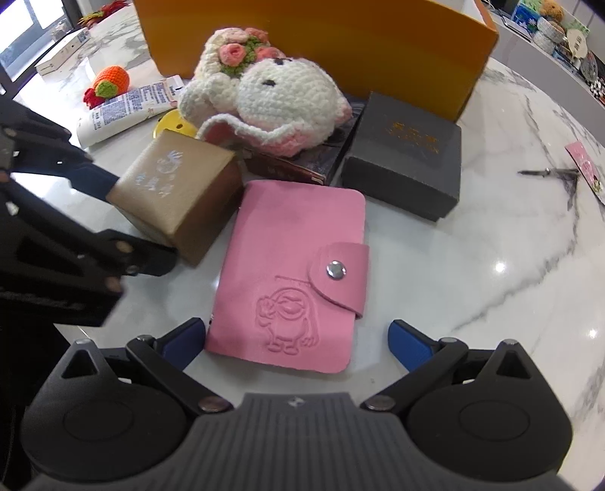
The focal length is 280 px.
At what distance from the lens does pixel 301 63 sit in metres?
0.129

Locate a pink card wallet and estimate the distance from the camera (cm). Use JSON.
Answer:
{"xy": [294, 276], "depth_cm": 14.2}

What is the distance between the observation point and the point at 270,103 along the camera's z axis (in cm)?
12.8

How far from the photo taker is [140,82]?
238mm

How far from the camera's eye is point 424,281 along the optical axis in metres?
0.163

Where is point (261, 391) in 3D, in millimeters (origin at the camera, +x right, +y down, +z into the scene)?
(-20, 74, 140)

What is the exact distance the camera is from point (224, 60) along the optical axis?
0.444 feet

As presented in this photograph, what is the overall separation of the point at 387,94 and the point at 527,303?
7.34 inches

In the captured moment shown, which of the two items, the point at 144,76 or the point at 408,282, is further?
the point at 144,76

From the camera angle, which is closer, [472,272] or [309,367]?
[309,367]

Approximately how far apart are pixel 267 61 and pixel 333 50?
0.061 meters

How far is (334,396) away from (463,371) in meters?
0.052

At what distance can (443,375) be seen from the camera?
6.8cm

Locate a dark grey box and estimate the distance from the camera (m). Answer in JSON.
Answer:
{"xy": [408, 154], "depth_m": 0.156}

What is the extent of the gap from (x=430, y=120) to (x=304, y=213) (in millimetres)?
116

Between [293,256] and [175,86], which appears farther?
[175,86]

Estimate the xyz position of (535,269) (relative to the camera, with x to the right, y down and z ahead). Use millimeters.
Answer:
(188, 11, 166)

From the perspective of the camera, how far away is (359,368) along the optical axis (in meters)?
0.145

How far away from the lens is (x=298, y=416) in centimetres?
5.2
